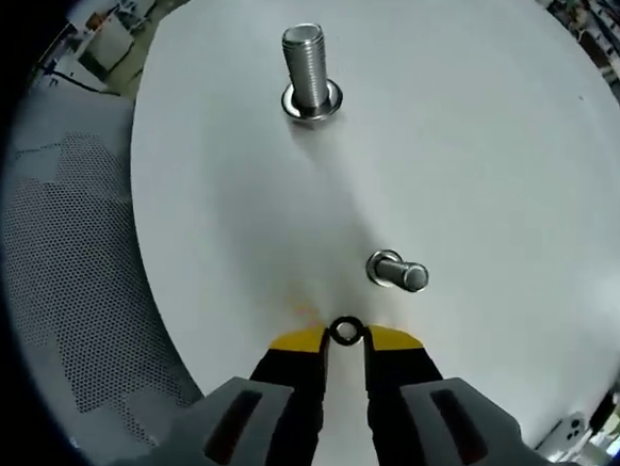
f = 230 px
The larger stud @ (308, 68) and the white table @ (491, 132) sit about 14.3 cm from each other.
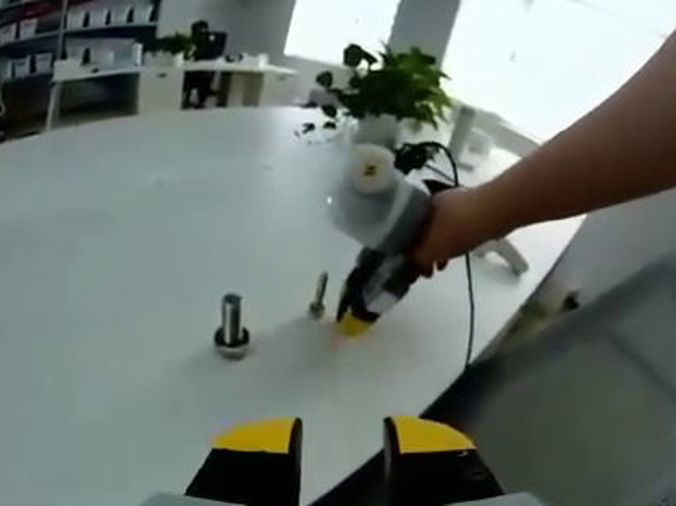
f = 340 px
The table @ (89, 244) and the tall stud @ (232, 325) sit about 28.7 cm from each other.
